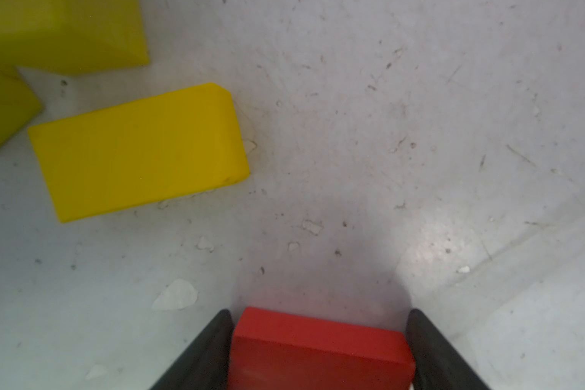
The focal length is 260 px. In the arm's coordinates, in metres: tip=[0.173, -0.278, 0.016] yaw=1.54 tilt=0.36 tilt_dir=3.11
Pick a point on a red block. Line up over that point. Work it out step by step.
Red block: pixel (291, 362)
Spot straight below the gripper: (319, 328)
Error right in the image ≈ -0.009 m
Error up in the image ≈ -0.002 m
Image right, in the arm's axes = (cos(yaw), sin(yaw)) = (cos(1.54), sin(1.54)) = (0.031, 1.000)
Image up, in the arm's axes = (-sin(yaw), cos(yaw)) = (-1.000, 0.031)
Move = error right * image right + error up * image up = -0.009 * (0.031, 1.000) + (-0.002) * (-1.000, 0.031) = (0.002, -0.009) m
Target = tip + move = (0.173, -0.278) + (0.002, -0.009) = (0.175, -0.287) m
Length of the move = sqrt(0.002^2 + (-0.009)^2) = 0.009 m
Already lined up (within 0.02 m)? 0.009 < 0.02, so yes
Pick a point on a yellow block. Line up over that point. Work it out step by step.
Yellow block: pixel (151, 149)
Spot straight below the gripper: (319, 328)
Error right in the image ≈ -0.049 m
Error up in the image ≈ 0.061 m
Image right, in the arm's axes = (cos(yaw), sin(yaw)) = (cos(1.54), sin(1.54)) = (0.031, 1.000)
Image up, in the arm's axes = (-sin(yaw), cos(yaw)) = (-1.000, 0.031)
Move = error right * image right + error up * image up = -0.049 * (0.031, 1.000) + 0.061 * (-1.000, 0.031) = (-0.063, -0.047) m
Target = tip + move = (0.173, -0.278) + (-0.063, -0.047) = (0.110, -0.325) m
Length of the move = sqrt((-0.063)^2 + (-0.047)^2) = 0.079 m
Already lined up (within 0.02 m)? 0.079 >= 0.02, so no
